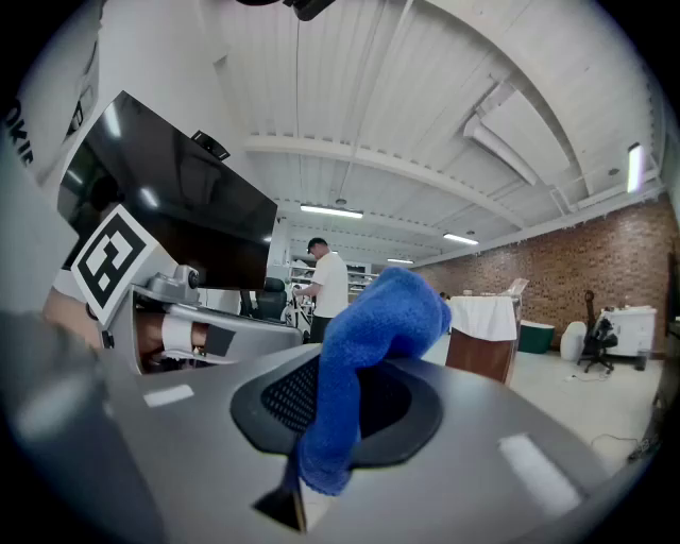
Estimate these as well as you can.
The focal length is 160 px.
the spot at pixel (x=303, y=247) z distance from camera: 4.90 meters
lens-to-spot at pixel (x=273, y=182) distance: 2.67 meters
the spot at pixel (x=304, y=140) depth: 1.73 meters
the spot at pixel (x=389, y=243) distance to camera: 5.01 meters
